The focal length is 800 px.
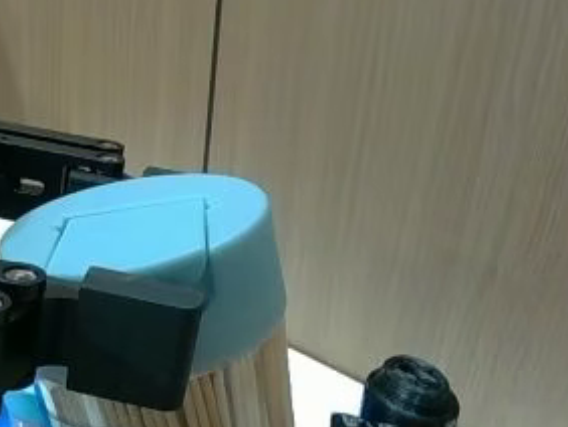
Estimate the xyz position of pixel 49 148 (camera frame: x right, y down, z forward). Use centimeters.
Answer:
(-5.3, -1.5, 17.6)

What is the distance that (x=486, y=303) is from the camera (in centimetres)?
54.0

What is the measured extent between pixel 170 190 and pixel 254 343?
0.033 meters

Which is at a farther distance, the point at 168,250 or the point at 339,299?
the point at 339,299

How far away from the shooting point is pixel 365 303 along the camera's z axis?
1.950 feet

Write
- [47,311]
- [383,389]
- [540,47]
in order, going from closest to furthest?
[47,311] < [383,389] < [540,47]

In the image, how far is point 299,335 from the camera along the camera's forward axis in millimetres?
638

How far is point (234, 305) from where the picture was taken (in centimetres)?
12.1

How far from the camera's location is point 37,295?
106mm

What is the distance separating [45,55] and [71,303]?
653mm

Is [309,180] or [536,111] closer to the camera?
[536,111]

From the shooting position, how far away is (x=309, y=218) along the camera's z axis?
1.971 ft

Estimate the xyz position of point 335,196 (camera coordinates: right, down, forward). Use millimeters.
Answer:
(35, -12, 583)

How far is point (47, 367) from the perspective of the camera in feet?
0.393

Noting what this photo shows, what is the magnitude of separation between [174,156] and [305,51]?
0.510 ft

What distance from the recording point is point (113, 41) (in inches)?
25.88

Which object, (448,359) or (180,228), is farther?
(448,359)

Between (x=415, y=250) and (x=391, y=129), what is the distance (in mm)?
84

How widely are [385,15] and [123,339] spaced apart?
0.449 m

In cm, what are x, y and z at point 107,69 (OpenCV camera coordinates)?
(-15.1, -12.4, 67.1)

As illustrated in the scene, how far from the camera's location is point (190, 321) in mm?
106

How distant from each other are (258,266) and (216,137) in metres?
0.510

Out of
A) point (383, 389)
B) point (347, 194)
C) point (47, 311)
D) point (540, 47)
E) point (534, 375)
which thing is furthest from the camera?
point (347, 194)
